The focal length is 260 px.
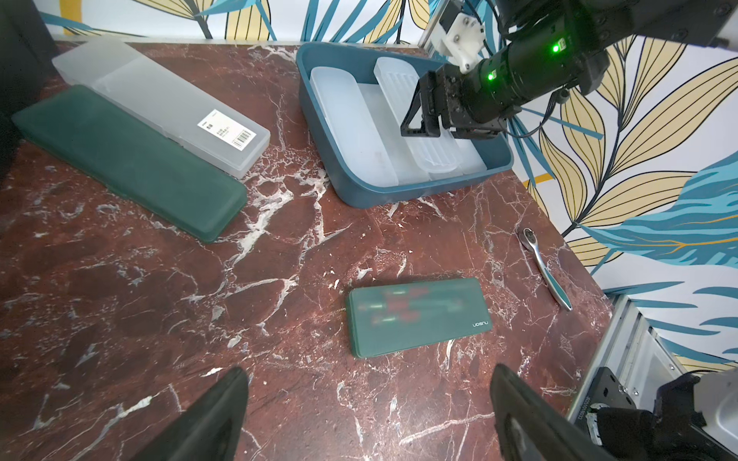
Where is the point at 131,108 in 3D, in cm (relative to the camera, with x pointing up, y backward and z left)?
(12.1, -27.6, 25.4)

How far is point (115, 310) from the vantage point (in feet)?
0.748

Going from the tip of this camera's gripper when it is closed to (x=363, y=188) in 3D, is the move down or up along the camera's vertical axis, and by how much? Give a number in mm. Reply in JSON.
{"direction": "up", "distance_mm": 95}

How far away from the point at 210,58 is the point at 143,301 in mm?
335

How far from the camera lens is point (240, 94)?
378mm

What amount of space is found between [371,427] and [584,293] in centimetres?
48.7

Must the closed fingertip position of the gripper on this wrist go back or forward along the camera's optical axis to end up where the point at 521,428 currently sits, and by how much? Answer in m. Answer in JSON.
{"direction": "back", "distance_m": 0.019}

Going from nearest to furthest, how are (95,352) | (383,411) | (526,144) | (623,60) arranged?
1. (95,352)
2. (383,411)
3. (623,60)
4. (526,144)

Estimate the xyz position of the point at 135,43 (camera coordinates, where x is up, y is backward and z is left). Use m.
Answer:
(0.235, -0.348, 0.315)

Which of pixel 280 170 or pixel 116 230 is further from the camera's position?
pixel 280 170

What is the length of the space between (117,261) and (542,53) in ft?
1.393

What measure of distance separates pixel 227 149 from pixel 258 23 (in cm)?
29.3

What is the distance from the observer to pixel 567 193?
580 mm

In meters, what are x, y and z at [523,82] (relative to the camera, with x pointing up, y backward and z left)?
(0.130, -0.245, -0.147)

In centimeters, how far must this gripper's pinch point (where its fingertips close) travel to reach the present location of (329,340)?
20.8

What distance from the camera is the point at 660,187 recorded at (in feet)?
1.522

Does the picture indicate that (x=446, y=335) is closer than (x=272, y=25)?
Yes

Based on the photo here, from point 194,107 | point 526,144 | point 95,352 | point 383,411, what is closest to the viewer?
point 95,352

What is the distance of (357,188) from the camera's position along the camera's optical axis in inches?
12.42

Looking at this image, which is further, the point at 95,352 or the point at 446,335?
the point at 446,335

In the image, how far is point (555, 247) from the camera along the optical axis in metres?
0.531

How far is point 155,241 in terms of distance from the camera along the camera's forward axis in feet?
0.857

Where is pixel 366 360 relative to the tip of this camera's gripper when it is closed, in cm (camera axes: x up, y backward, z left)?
(-9.0, -20.0, 0.2)

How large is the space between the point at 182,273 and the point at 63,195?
129 mm

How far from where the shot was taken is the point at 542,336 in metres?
0.415

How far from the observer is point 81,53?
0.938 ft

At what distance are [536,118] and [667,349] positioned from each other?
1.727 ft
